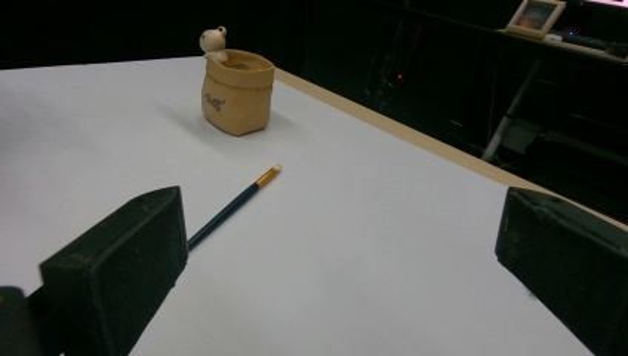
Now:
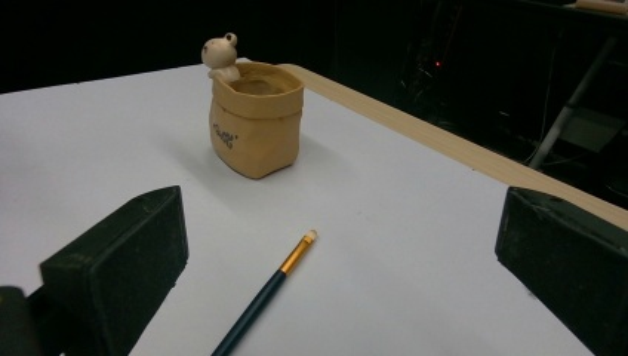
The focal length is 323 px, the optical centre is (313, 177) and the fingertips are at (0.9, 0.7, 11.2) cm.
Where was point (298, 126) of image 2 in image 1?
[269, 99]
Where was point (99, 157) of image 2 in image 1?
[115, 117]
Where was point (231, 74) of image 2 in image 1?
[221, 56]
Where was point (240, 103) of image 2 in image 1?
[228, 75]
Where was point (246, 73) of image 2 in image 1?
[231, 58]
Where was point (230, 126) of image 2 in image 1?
[219, 94]
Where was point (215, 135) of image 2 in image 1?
[206, 103]
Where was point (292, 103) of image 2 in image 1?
[266, 78]
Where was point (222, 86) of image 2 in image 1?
[215, 64]
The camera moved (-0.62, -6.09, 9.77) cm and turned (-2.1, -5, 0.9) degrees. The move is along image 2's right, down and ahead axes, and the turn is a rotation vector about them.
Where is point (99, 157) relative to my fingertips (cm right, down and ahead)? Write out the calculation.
In image 1: (115, 117)
Lens distortion: small
Without the rotation = (115, 117) rotated by (2.1, 5, -0.9) degrees = (150, 111)
Shift in x = 150 - 99 = 51 px
Pixels from centre = 150 - 313 = -163 px
Depth = (focal length * move right - pixels from centre * move ahead) / shift = (323 * (-0.62) - (-163) * 9.77) / 51 = (-200.26 - (-1592.51)) / 51 = 1392.25 / 51 = 27.3 cm
Right of the camera = (x - centre x) * depth / focal length = (99 - 313) * 27.3 / 323 = -18.1 cm
Down from the camera = (y - centre y) * depth / focal length = (157 - 177) * 27.3 / 323 = -1.7 cm
Offset = (right, down, depth) - fingertips = (-18.1, -1.7, 27.3) - (0.9, 0.7, 11.2) = (-19.0, -2.4, 16.1) cm
Between the fingers? no
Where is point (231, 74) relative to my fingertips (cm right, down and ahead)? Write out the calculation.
In image 1: (221, 56)
Lens distortion: small
Without the rotation = (221, 56) rotated by (2.1, 5, -0.9) degrees = (248, 46)
Shift in y = 46 - 74 = -28 px
Pixels from centre = 46 - 177 = -131 px
Depth = (focal length * move down - pixels from centre * move ahead) / shift = (323 * (-6.09) - (-131) * 9.77) / (-28) = (-1967.07 - (-1279.87)) / (-28) = -687.2 / (-28) = 24.5 cm
Right of the camera = (x - centre x) * depth / focal length = (231 - 313) * 24.5 / 323 = -6.2 cm
Down from the camera = (y - centre y) * depth / focal length = (74 - 177) * 24.5 / 323 = -7.8 cm
Offset = (right, down, depth) - fingertips = (-6.2, -7.8, 24.5) - (0.9, 0.7, 11.2) = (-7.1, -8.5, 13.3) cm
Between the fingers? no
